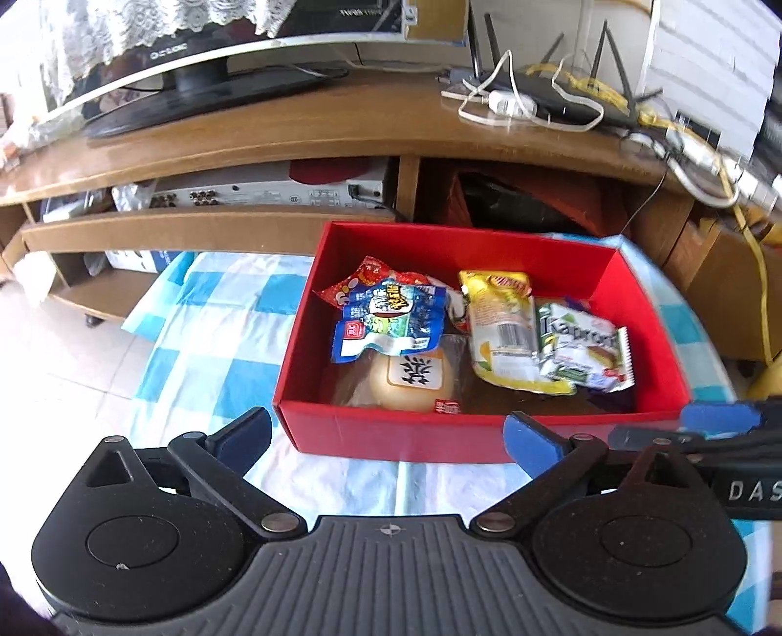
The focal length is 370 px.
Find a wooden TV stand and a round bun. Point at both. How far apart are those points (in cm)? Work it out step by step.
Wooden TV stand: pixel (313, 132), depth ≈ 31.2 cm
Round bun: pixel (413, 381), depth ≈ 22.4 cm
Gap across the image ≈ 24.0 cm
Depth gap = 31.2 - 22.4 = 8.8 cm
Distance = sqrt(gap across the image^2 + depth gap^2) = sqrt(24.0^2 + 8.8^2) = 25.6 cm
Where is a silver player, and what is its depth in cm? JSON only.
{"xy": [273, 193], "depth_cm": 38.8}
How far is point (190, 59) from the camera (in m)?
0.40
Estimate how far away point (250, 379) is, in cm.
28.0
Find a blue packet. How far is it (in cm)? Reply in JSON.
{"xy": [388, 320], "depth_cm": 22.9}
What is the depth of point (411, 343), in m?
0.22
